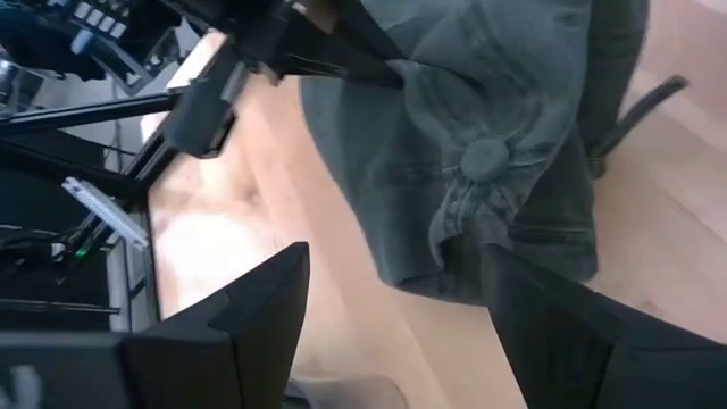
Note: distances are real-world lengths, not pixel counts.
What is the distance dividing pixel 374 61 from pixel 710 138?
0.655 ft

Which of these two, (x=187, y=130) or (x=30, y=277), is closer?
(x=187, y=130)

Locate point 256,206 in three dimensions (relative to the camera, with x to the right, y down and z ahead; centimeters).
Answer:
(-12.7, 0.4, 44.6)

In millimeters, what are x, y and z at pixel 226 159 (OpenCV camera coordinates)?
(-188, -60, 514)

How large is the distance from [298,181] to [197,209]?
20.1cm

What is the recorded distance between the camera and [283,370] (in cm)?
8.3

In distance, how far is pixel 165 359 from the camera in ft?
0.135

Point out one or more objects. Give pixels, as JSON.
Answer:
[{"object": "grey hat", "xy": [477, 159]}]

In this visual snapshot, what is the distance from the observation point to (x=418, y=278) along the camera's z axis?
0.209 m

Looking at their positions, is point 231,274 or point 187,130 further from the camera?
point 231,274

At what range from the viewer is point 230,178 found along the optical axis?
0.496 metres

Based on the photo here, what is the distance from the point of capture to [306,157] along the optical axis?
41.5cm

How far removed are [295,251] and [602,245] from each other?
8.47 inches

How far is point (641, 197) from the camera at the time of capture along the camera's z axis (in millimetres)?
224

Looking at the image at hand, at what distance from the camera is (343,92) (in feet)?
0.708

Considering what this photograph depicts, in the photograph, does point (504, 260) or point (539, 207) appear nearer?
point (504, 260)

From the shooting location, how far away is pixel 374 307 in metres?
0.313

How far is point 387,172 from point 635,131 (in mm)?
165
